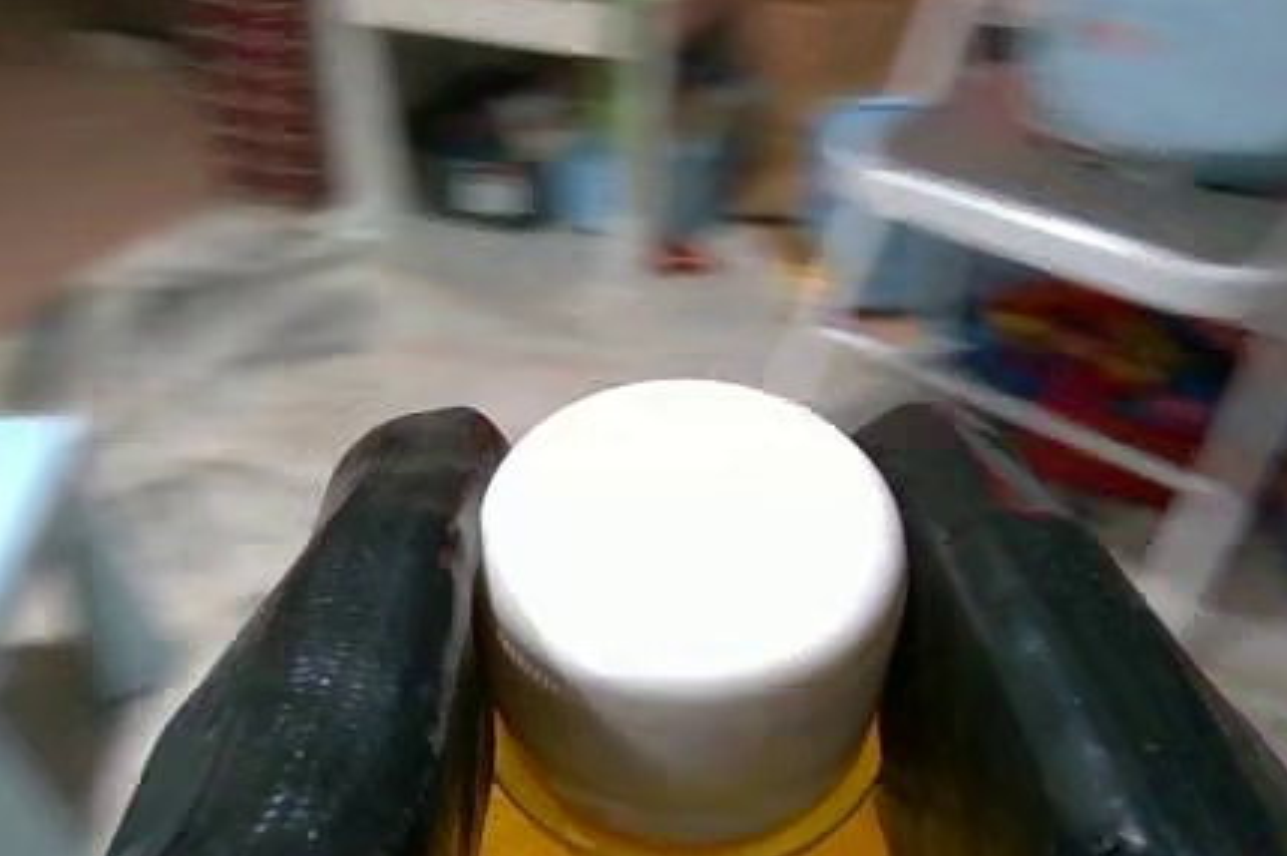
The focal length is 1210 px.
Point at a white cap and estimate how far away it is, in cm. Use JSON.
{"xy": [695, 543], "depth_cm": 7.2}
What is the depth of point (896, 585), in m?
0.071
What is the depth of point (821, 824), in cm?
8.0
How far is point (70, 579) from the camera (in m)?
0.994
